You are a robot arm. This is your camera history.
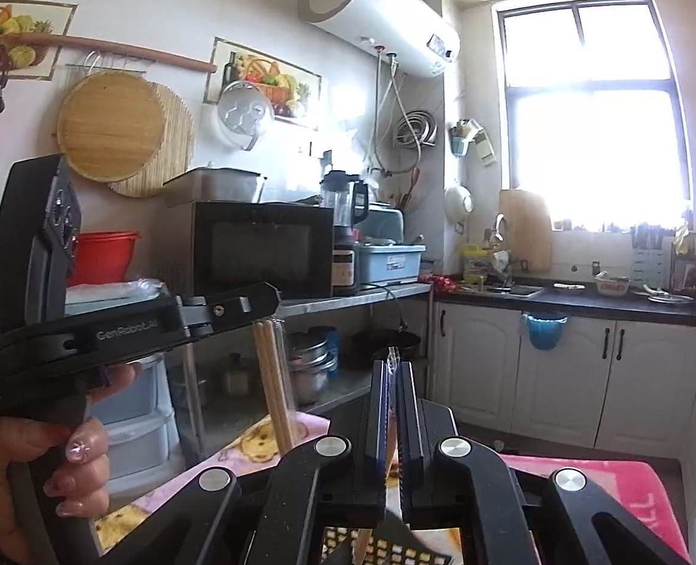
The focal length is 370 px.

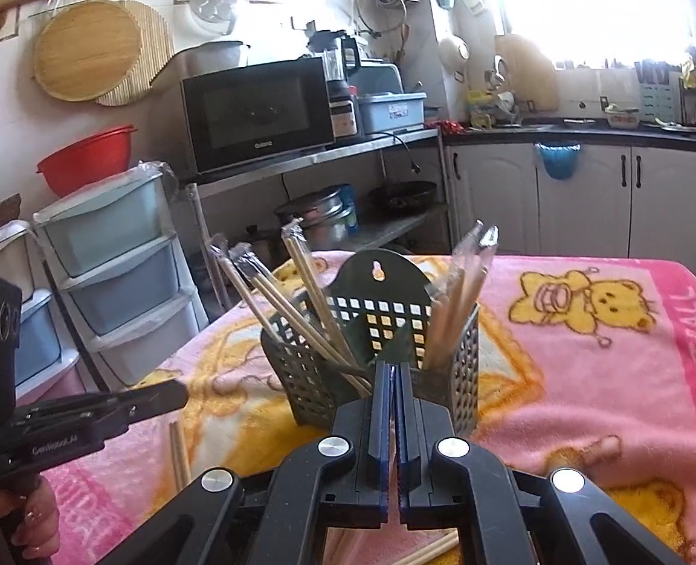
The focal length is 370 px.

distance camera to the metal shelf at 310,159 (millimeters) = 1061
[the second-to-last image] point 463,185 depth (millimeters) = 2095
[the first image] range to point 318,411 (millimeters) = 1165
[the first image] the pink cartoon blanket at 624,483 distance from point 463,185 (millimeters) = 1924
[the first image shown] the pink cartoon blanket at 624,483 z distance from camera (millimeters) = 431
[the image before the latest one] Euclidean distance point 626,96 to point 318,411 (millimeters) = 2320
